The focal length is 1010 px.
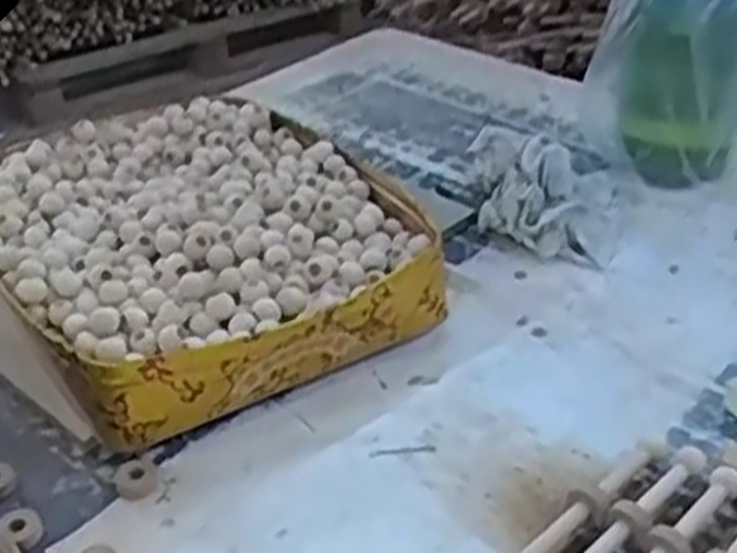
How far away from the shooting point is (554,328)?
0.746 metres

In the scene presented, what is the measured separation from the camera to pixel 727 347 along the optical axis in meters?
0.708

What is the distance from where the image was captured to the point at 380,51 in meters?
1.187

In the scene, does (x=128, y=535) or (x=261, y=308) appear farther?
(x=261, y=308)

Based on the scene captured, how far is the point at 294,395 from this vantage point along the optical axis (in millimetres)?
689

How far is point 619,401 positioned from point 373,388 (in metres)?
0.164

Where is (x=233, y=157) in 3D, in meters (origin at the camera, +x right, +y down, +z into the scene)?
(-0.115, -0.101, 0.863)

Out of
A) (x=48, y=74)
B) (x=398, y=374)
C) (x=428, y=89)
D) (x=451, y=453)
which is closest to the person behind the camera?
(x=451, y=453)

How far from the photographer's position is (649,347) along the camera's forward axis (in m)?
0.716

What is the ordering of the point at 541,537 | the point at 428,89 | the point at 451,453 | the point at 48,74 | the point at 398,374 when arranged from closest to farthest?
the point at 541,537, the point at 451,453, the point at 398,374, the point at 428,89, the point at 48,74

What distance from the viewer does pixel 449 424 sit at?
0.658 meters

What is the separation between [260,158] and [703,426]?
40.8 centimetres

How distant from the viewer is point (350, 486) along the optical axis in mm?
614

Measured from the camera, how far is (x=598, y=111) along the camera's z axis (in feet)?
3.152

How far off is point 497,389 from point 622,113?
1.226 feet

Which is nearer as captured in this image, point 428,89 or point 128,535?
point 128,535

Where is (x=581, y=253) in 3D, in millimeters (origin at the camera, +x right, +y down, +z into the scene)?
(170, -19, 808)

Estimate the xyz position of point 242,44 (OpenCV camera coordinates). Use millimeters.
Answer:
(-348, -640, 2801)

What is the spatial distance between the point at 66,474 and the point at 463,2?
117.7cm

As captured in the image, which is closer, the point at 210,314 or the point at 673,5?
the point at 210,314

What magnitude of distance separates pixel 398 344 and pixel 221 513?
7.33 inches

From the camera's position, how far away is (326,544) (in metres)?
0.579

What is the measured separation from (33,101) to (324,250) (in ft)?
6.479
